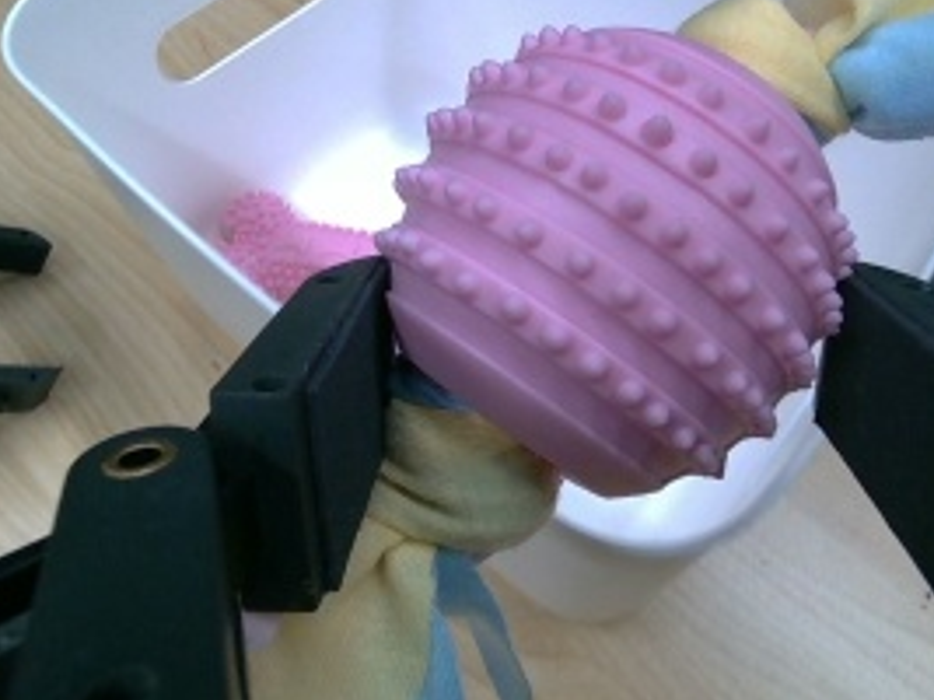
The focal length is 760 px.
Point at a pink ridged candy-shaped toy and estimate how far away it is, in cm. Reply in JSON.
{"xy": [617, 243], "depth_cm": 7.7}
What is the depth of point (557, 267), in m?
0.08
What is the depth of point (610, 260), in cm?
7.6
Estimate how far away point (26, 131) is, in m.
0.39
